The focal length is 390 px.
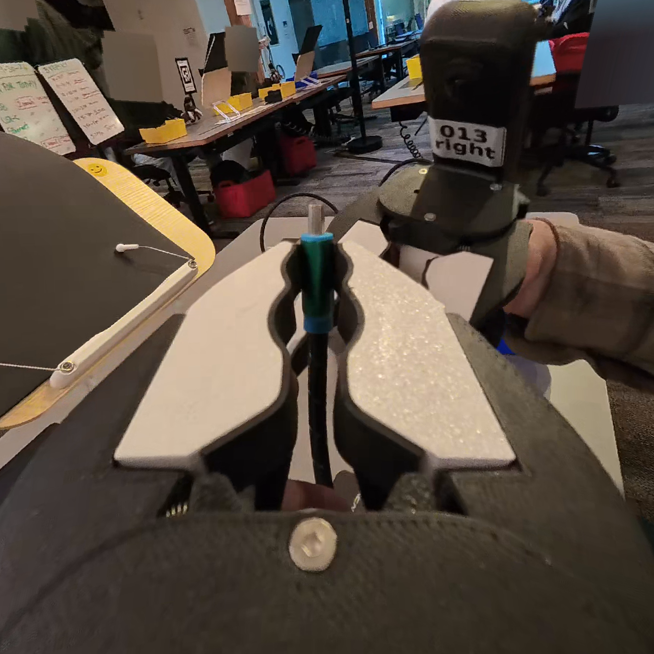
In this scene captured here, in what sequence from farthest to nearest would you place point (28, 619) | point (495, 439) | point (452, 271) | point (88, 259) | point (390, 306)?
point (88, 259), point (452, 271), point (390, 306), point (495, 439), point (28, 619)

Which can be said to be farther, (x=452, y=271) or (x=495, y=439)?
(x=452, y=271)

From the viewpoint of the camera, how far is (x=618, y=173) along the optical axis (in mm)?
2350

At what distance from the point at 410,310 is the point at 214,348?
47 mm

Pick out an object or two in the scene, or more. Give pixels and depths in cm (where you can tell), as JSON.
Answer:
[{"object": "HDMI plug", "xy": [316, 278], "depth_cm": 12.3}, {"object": "black cable", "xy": [319, 404]}]

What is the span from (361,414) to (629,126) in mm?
4054

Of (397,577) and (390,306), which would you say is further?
(390,306)

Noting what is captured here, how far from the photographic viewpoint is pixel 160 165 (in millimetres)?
2833

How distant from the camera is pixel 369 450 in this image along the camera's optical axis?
73 millimetres

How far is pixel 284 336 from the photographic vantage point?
104 mm

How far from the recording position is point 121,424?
7.0 centimetres

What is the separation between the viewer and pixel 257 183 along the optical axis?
2.93 metres

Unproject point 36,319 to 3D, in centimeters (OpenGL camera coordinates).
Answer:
(-29.8, 1.0, -38.7)

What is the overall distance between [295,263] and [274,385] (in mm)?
51

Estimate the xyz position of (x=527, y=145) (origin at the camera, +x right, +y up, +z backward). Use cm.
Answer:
(138.3, 126.3, -255.8)

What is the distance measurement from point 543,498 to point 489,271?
127mm

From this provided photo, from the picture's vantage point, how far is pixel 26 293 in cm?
39.5

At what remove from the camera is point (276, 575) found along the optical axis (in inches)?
1.99
